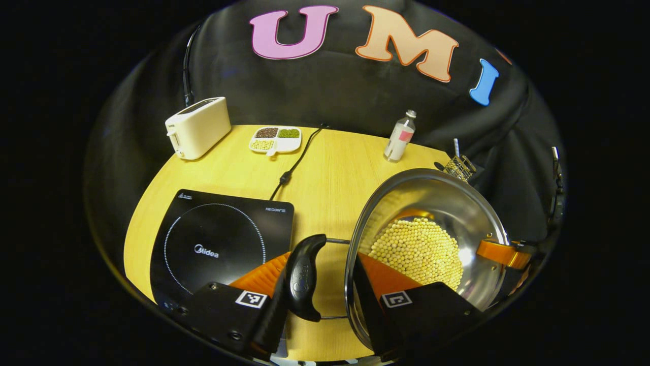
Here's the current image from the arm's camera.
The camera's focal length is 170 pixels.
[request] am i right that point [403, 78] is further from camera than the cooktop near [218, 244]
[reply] Yes.
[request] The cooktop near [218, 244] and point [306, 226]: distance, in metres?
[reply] Around 0.161 metres.
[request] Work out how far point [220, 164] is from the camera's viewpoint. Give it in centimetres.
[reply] Close to 37.8 centimetres.
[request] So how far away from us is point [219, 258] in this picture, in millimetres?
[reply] The camera is 170 millimetres from point [219, 258].
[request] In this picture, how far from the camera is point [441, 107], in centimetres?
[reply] Point [441, 107] sits about 41.4 centimetres away.
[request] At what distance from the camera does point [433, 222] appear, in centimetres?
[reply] Close to 19.8 centimetres.
